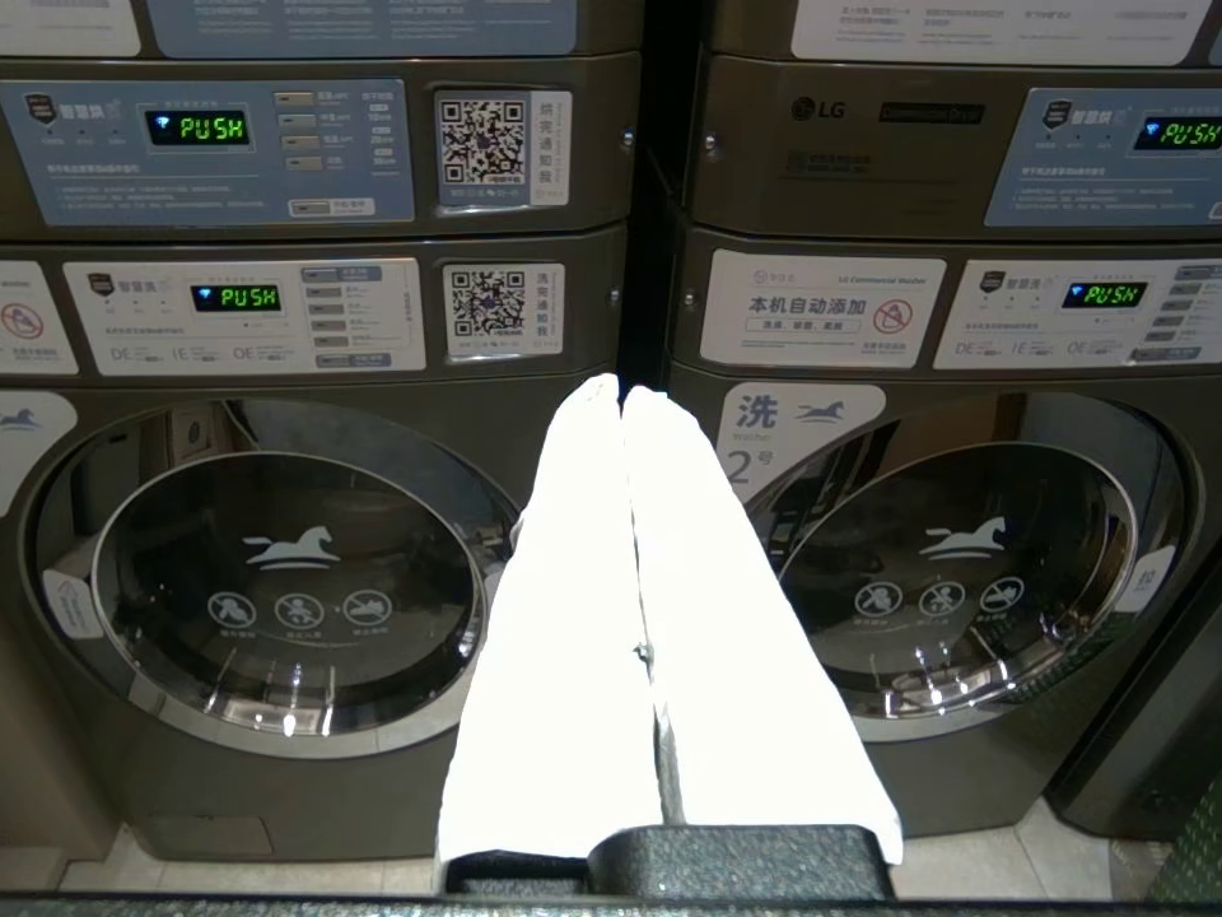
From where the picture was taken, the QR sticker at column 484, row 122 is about 611 millimeters away.
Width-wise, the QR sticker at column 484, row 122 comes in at 62 millimeters.
